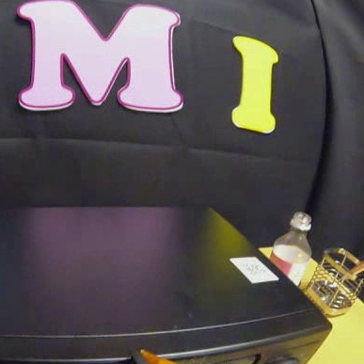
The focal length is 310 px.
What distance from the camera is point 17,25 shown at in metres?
0.522

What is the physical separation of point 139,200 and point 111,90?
30.1cm

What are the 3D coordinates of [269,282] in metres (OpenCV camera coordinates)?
(0.075, 0.084, 0.228)

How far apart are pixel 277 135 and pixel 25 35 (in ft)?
2.335

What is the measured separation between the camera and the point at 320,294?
52.8cm

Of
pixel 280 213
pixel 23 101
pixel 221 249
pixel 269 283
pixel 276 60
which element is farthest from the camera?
pixel 280 213

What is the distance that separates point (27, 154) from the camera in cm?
59.5

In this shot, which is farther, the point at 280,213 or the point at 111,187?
the point at 280,213

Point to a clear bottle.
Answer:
(292, 248)

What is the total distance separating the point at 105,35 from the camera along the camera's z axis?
2.006ft

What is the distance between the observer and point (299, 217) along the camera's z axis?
442 millimetres

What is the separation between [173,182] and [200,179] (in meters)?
0.075

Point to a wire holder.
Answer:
[337,279]

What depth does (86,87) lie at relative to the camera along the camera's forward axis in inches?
24.40

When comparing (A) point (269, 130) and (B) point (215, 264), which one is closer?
(B) point (215, 264)

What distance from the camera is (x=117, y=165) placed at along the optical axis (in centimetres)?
68.9

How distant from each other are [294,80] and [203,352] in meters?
0.949

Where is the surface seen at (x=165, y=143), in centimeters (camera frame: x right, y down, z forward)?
(-3.6, -10.3, 73.0)

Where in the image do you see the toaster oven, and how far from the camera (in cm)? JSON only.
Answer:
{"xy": [88, 283], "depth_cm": 18.5}

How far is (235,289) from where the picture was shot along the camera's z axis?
20.9 centimetres
